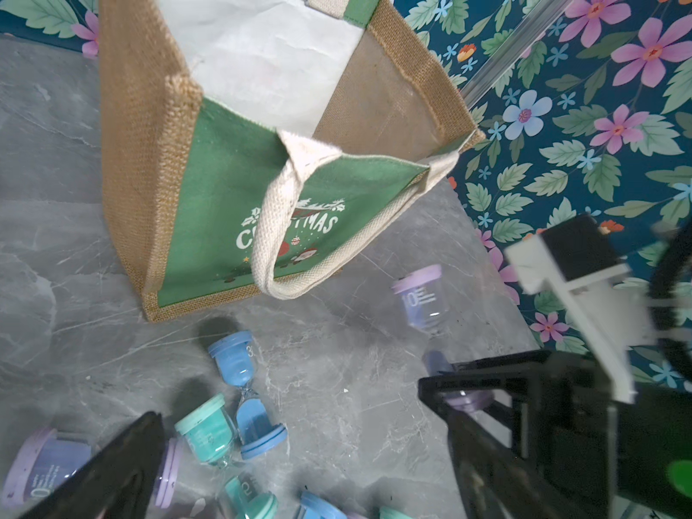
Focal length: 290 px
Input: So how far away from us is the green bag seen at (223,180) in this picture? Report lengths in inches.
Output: Approximately 6 inches.
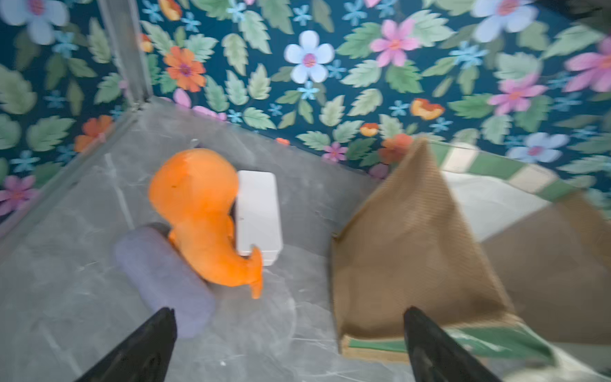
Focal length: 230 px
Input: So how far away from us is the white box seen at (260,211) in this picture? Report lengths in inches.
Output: Approximately 14 inches.
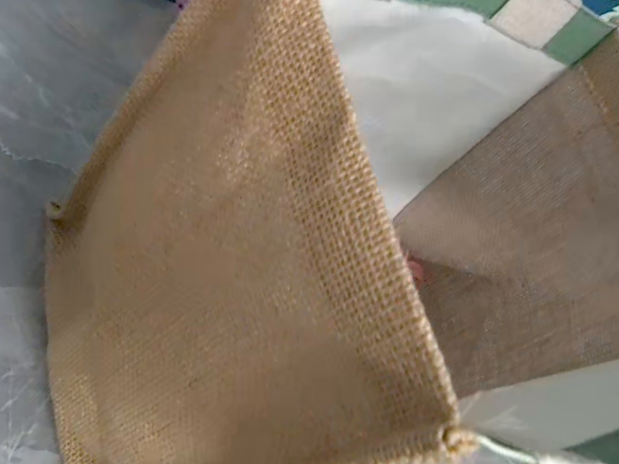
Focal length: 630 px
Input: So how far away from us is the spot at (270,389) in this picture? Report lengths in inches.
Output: Approximately 8 inches.
